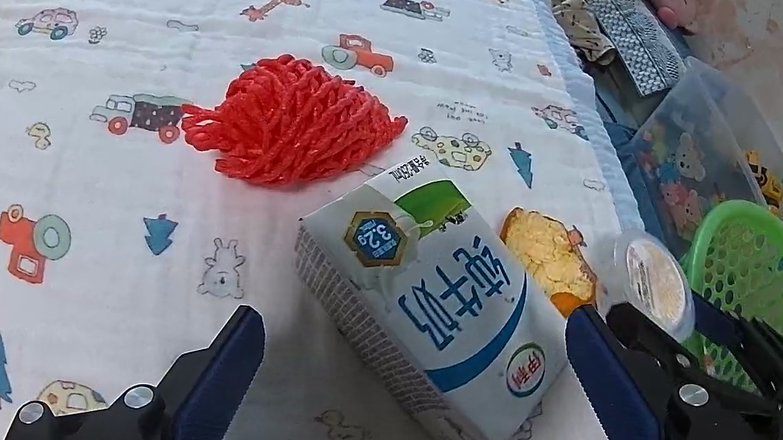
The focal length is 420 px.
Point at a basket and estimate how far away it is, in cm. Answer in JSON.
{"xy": [747, 263], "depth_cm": 33.9}
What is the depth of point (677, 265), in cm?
21.3
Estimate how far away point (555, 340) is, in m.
0.153
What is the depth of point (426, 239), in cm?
15.7
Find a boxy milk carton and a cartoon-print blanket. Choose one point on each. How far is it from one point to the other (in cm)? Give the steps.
Boxy milk carton: at (403, 263), depth ≈ 14.7 cm
Cartoon-print blanket: at (52, 245), depth ≈ 13.4 cm
Gap in the image plane ≈ 15.4 cm
Depth gap = 14.7 − 13.4 = 1.3 cm
Total distance = √(gap in the image plane² + depth gap²) = √(15.4² + 1.3²) = 15.5 cm
